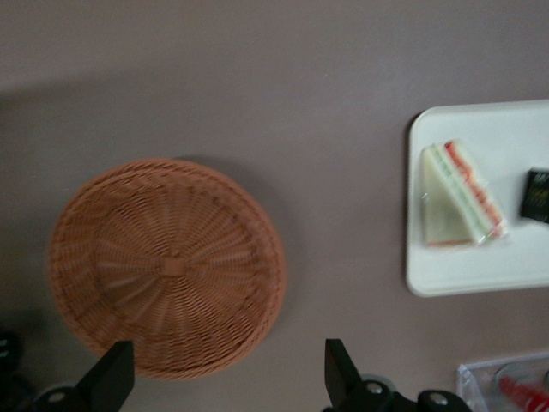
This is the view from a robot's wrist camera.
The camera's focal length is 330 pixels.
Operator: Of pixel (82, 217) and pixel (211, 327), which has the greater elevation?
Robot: pixel (82, 217)
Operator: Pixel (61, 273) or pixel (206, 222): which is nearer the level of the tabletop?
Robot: pixel (206, 222)
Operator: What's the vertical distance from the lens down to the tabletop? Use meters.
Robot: approx. 0.448 m
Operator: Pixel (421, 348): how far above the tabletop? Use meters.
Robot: approx. 0.000 m
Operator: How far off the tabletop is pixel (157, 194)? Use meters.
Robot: approx. 0.017 m
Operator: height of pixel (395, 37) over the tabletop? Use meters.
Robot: approx. 0.000 m
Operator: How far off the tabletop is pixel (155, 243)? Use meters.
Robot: approx. 0.015 m
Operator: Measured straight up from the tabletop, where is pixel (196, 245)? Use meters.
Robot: approx. 0.018 m
